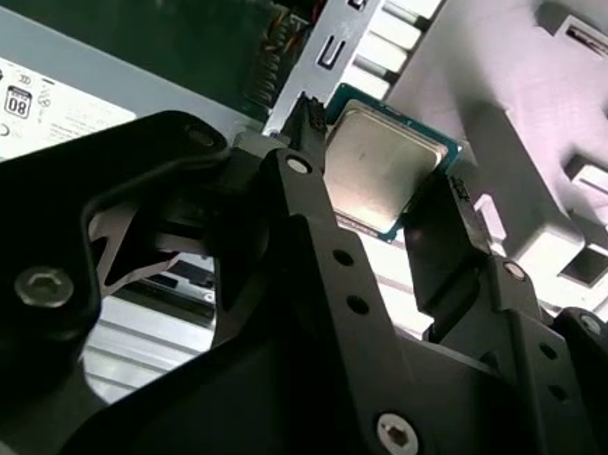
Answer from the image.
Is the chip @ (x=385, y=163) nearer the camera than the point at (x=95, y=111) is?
yep

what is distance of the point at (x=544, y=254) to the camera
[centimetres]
26.1cm

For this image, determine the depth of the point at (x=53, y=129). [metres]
0.220m

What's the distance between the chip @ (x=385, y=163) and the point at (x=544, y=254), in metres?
0.149m

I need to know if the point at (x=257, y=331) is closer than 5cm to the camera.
nope

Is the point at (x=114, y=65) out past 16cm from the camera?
yep

